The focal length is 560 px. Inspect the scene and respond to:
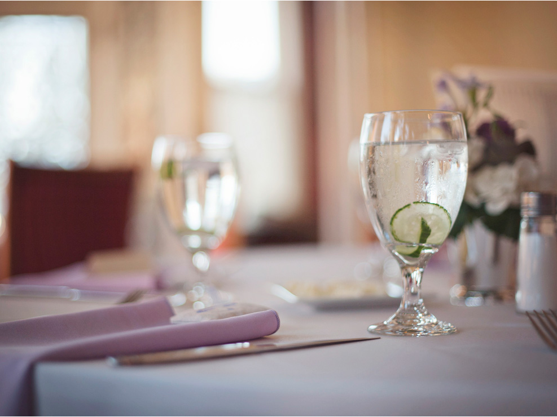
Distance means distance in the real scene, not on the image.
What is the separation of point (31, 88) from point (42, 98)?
0.10m

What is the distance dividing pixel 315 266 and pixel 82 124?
350cm

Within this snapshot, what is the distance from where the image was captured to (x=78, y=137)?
14.2 feet

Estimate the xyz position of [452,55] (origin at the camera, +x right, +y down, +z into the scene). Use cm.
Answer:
(155, -136, 497)

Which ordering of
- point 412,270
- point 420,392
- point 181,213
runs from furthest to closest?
1. point 181,213
2. point 412,270
3. point 420,392

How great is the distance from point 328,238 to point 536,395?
17.1 feet

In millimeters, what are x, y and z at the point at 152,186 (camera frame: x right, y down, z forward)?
(-947, -163, 4180)

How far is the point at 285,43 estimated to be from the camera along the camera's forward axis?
5.71m

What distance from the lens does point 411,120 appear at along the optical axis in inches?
20.9

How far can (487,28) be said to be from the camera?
15.7ft

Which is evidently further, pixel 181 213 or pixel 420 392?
pixel 181 213

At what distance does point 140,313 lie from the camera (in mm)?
544

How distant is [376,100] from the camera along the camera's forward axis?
204 inches

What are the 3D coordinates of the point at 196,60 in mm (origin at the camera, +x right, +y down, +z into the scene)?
(-649, -1167, 4396)

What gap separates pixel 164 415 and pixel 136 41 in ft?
13.8

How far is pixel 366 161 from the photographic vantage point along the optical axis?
555 millimetres

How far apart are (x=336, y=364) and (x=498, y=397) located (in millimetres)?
112

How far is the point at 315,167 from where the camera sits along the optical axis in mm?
6009

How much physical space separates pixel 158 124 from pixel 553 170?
3633 mm

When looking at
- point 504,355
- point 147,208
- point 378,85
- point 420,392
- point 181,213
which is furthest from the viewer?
point 378,85

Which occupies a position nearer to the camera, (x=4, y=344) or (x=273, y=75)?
(x=4, y=344)

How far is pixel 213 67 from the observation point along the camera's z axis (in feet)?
16.5

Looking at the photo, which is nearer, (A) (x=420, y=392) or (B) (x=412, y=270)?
(A) (x=420, y=392)
